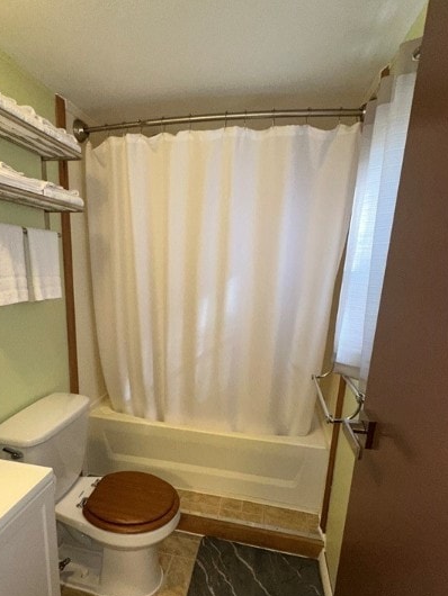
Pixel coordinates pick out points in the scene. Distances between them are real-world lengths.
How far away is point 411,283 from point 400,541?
19.1 inches

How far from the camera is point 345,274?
4.57 feet

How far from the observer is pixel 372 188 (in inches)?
49.9

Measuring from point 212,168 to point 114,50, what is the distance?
2.11 feet

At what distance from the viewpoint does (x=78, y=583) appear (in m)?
1.37

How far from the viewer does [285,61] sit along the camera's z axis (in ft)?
5.09

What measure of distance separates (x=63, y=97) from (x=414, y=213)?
175 centimetres

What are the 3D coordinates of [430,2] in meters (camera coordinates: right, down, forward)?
(0.37, -0.53, 0.75)

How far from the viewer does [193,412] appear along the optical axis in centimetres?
200

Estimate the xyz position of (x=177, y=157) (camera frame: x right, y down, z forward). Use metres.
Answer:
(-0.26, -0.71, 1.86)

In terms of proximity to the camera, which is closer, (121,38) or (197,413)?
(121,38)

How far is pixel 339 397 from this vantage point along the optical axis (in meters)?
1.67

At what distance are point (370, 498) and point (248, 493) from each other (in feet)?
4.40

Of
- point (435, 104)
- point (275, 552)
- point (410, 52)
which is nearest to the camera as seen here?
point (435, 104)

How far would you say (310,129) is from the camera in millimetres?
1791

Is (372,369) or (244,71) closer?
(372,369)

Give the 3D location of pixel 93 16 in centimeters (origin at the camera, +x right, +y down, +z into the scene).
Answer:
(-44, -92, 122)

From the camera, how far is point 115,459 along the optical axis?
1.96m

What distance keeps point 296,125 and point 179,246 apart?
83 centimetres

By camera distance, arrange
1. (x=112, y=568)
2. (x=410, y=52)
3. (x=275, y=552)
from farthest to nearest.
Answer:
(x=275, y=552)
(x=112, y=568)
(x=410, y=52)

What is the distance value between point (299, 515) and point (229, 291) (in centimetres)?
132

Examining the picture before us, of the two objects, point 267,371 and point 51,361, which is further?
point 267,371

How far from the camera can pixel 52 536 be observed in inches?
35.5
